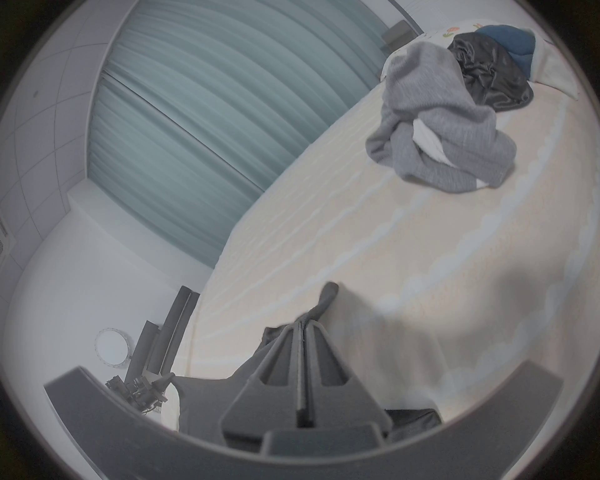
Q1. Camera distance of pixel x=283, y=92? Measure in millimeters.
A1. 912 mm

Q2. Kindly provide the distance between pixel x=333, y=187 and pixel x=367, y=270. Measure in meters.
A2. 0.215 m

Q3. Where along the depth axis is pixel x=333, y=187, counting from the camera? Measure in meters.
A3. 0.321 m

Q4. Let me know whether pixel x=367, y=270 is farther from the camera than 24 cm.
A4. Nope

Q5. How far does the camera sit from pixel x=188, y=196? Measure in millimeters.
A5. 1529 mm

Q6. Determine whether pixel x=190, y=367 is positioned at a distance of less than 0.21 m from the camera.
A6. Nope

